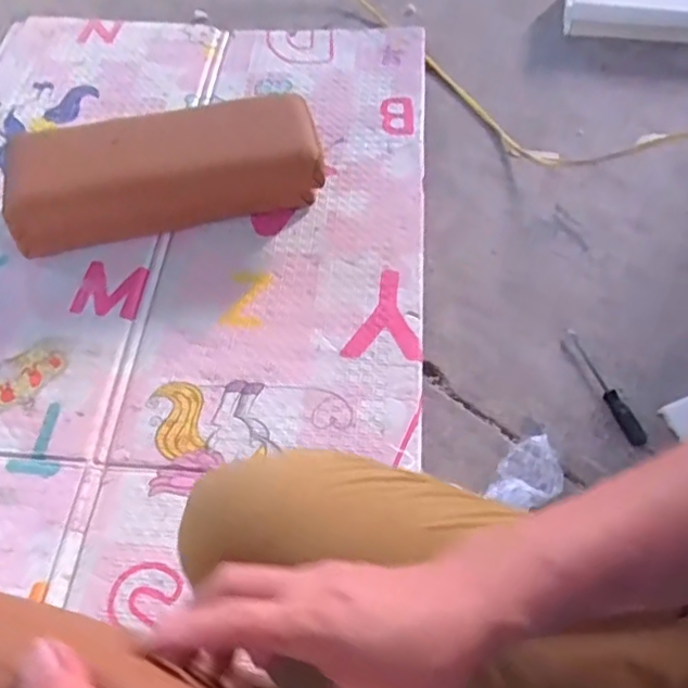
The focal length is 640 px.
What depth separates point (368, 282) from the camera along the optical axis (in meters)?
0.887

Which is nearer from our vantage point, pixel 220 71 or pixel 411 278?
pixel 411 278

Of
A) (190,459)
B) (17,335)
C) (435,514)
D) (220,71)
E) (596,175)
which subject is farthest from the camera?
(220,71)

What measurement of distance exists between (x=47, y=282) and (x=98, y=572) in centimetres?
41.9

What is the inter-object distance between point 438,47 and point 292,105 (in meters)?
0.528

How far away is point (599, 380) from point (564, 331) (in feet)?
0.256

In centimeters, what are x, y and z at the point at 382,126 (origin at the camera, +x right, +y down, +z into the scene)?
(6.3, -35.7, 104.3)

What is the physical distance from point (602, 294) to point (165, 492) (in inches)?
24.84

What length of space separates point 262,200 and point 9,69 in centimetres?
55.8

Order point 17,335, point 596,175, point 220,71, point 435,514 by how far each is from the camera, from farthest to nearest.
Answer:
point 220,71 > point 596,175 > point 17,335 > point 435,514

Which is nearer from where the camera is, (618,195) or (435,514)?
(435,514)

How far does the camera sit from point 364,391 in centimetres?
79.5

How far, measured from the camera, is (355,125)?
104.2 cm

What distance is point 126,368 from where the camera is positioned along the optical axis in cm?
81.7

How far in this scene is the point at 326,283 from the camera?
2.915 ft

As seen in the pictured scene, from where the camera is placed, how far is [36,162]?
82.9cm

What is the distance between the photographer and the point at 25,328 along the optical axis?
85.9cm

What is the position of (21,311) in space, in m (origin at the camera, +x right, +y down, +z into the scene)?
(-0.444, -0.044, 0.871)

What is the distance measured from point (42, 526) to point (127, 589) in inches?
4.89

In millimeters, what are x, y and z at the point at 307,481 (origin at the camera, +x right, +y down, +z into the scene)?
(-23, 85, 395)

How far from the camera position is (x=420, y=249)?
923 millimetres

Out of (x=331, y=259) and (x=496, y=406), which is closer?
(x=496, y=406)

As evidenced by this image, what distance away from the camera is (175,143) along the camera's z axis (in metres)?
0.862
